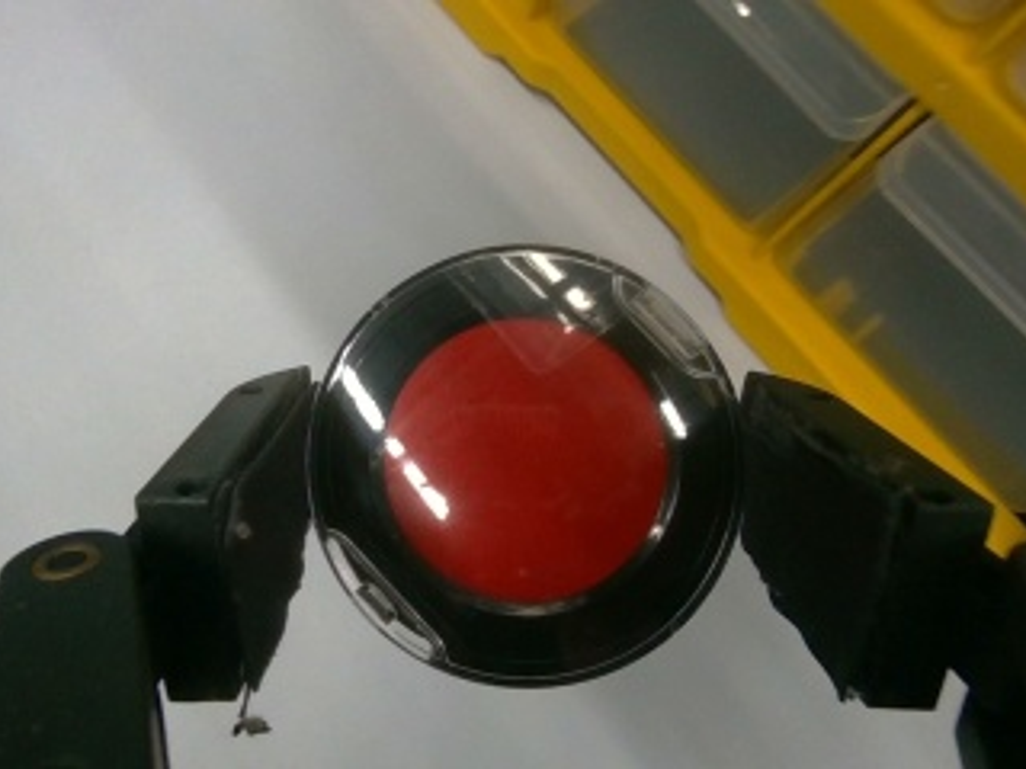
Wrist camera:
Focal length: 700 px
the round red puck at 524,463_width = 35 mm.
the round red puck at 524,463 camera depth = 85 mm.
